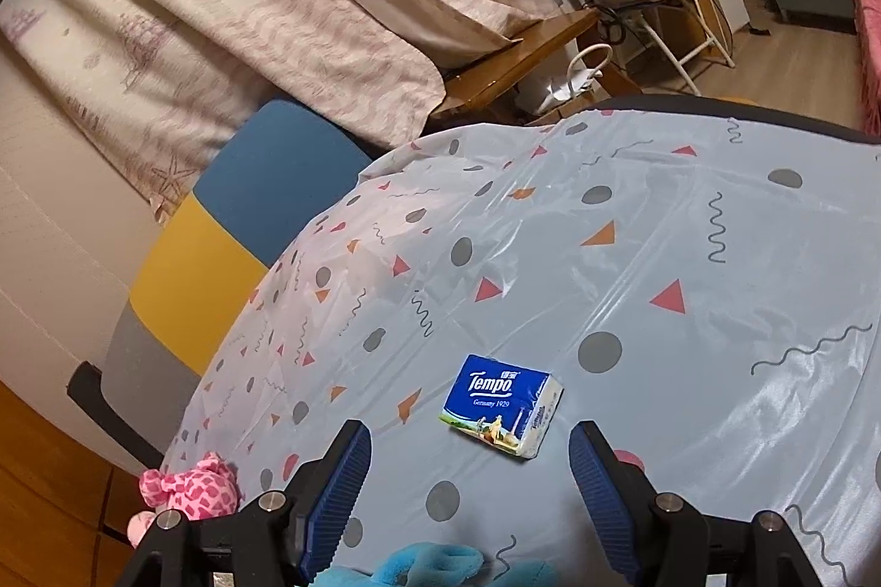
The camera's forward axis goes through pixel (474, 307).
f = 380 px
What are the coordinates, in m, of the blue Tempo tissue pack in a camera-centered frame with axes x right, y down, z forward? -> (0.021, 0.050, 0.233)
Identify the pink spotted plush and give its position relative to the camera as x, y, z in m, using the axes x right, y down, z forward. -> (-0.328, 0.210, 0.353)
